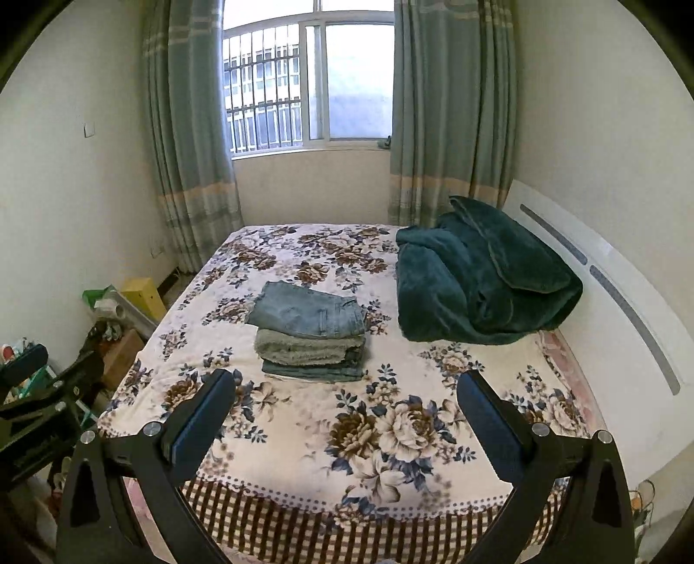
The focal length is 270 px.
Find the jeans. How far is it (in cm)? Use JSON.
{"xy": [292, 310], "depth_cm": 76.2}
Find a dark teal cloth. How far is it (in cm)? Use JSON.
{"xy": [476, 279], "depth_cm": 93.7}
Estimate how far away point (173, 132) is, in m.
1.43
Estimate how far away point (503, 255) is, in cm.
89.3
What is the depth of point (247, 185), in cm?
184.9
